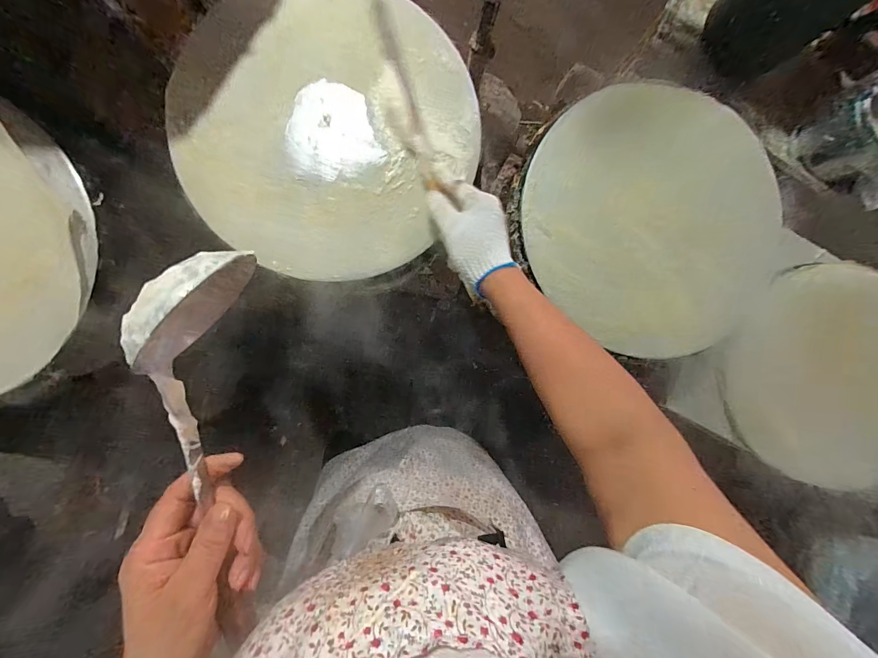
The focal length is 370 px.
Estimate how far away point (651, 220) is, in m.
0.480
